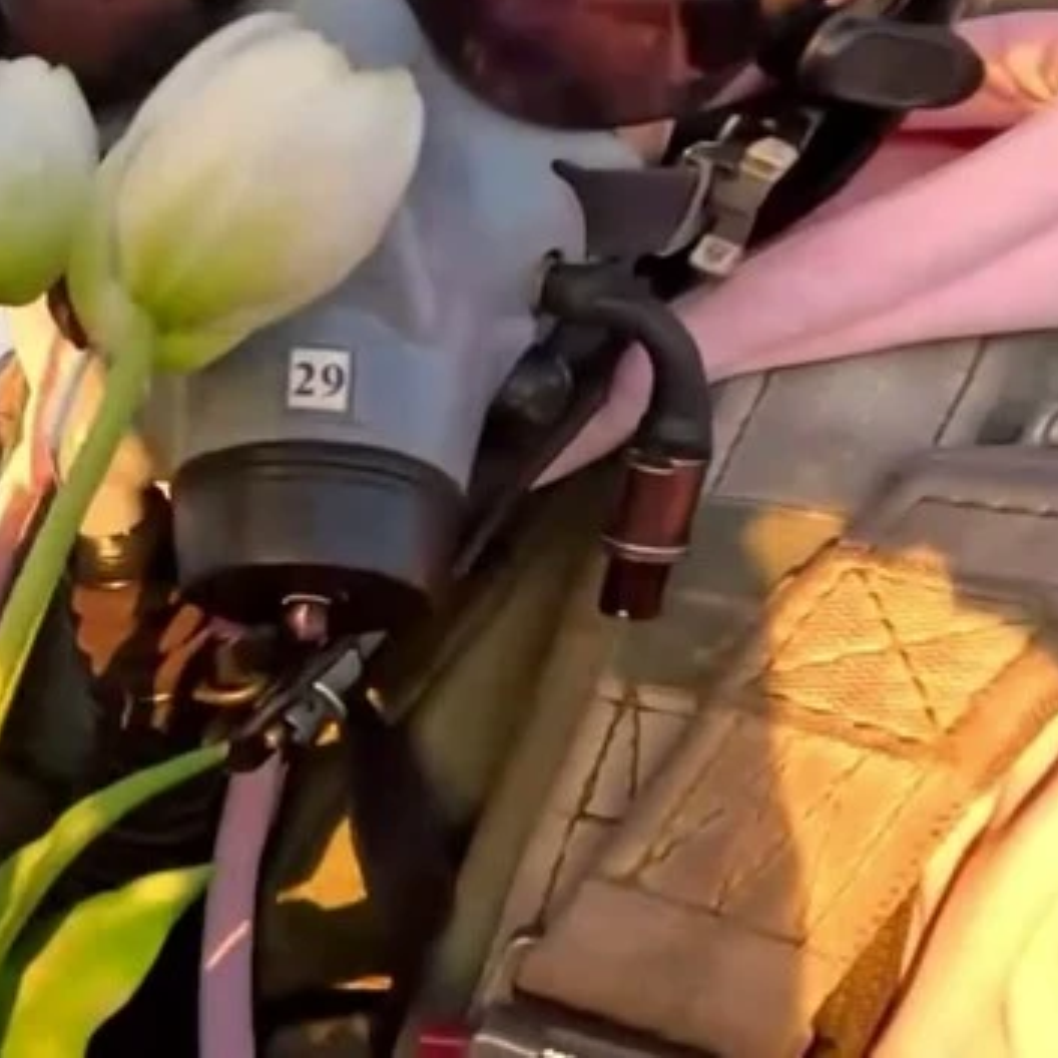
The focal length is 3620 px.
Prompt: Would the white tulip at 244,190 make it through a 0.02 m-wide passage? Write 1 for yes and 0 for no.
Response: 0

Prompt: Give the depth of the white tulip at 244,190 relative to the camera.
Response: approximately 0.60 m

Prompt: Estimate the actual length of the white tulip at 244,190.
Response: approximately 0.07 m

